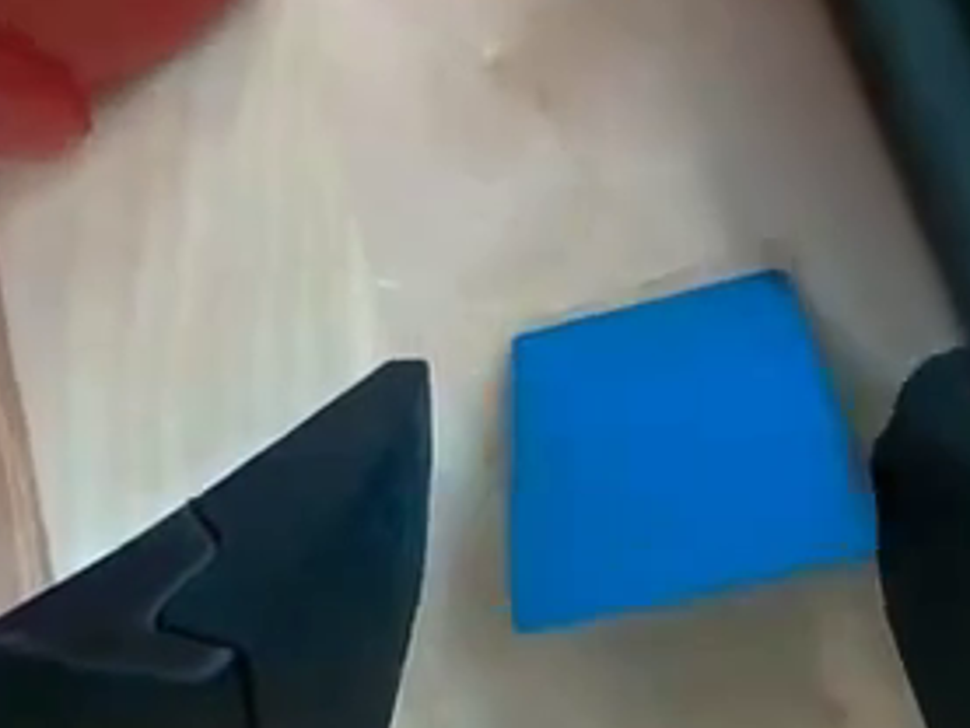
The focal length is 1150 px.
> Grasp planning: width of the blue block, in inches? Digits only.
1.3
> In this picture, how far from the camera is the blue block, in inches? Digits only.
4.3
